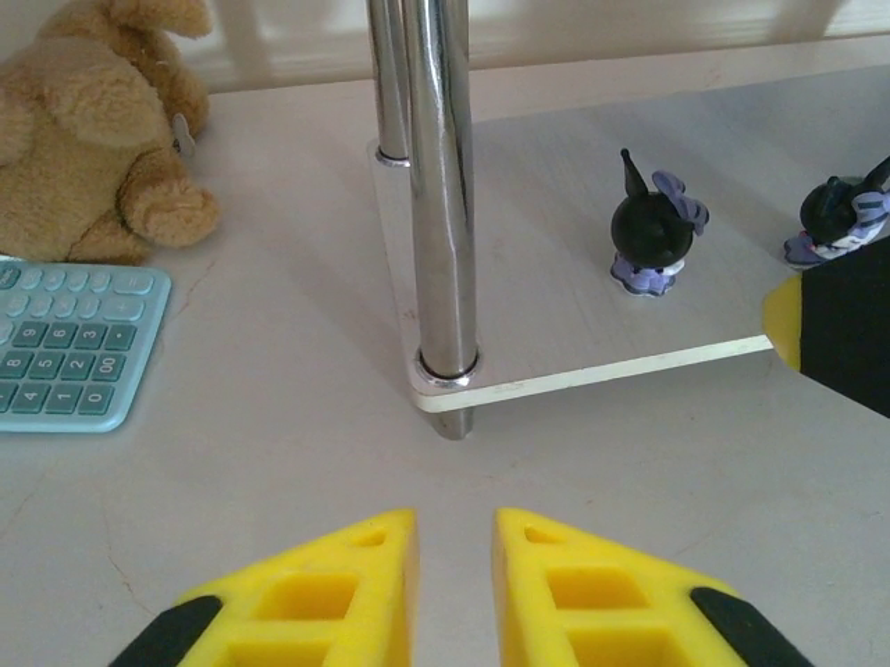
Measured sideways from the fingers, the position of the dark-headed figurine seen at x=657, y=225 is 8.7 centimeters right.
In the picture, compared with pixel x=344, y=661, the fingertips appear higher.
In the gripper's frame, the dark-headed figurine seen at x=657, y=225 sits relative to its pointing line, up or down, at 1.2 centimeters up.
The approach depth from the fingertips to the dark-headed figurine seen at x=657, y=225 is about 16.1 centimeters.
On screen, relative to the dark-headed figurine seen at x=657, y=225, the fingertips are lower.
